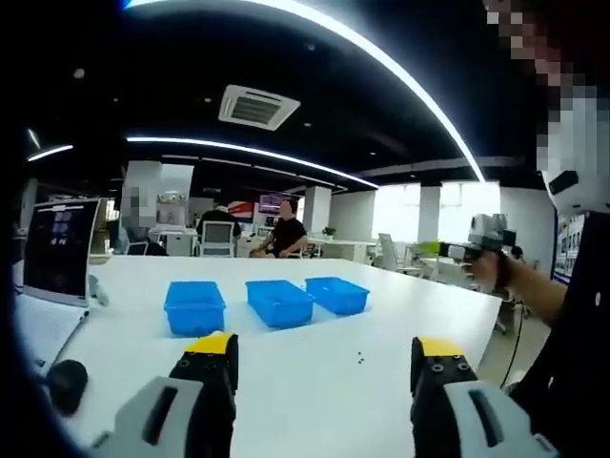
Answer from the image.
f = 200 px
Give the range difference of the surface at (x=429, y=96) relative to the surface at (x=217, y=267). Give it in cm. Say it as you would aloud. sixty-three centimetres
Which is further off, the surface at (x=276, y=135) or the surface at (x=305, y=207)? the surface at (x=305, y=207)
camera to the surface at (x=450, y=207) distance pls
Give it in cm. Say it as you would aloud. four hundred seven centimetres
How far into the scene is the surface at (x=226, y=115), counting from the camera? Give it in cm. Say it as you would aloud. two hundred nine centimetres
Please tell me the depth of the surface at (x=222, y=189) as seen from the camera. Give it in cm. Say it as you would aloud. four hundred sixty-two centimetres
